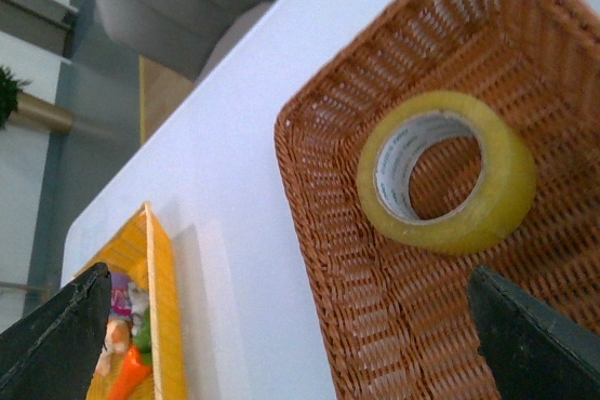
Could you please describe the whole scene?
A roll of yellowish tape rests in a brown woven basket on a white table. To the left is a yellow container holding colourful items, including something orange and something purple. Dark gripper fingers show at the lower edges, and a plant and other blurry objects are in the background.
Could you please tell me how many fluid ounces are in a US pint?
There are 16 US fluid ounces in a US pint.
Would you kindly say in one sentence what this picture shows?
The picture shows a gripper's view of a white table with a roll of tape in a brown basket and a yellow container of colourful items.
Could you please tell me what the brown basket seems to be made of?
It seems to be made of woven wicker or a similar wicker-like material.
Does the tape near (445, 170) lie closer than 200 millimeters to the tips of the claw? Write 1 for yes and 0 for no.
0
